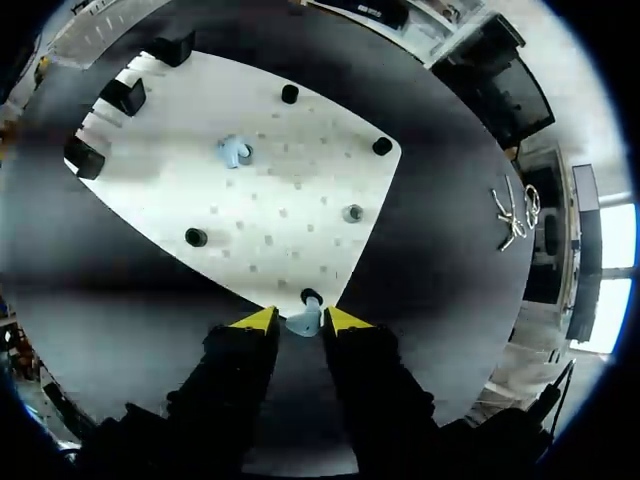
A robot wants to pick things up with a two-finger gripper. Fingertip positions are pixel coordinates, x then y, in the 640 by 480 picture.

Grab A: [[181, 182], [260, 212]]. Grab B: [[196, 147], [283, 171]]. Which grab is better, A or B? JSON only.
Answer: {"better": "B", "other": "misses"}

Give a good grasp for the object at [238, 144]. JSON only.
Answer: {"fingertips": [[214, 147], [262, 167]]}

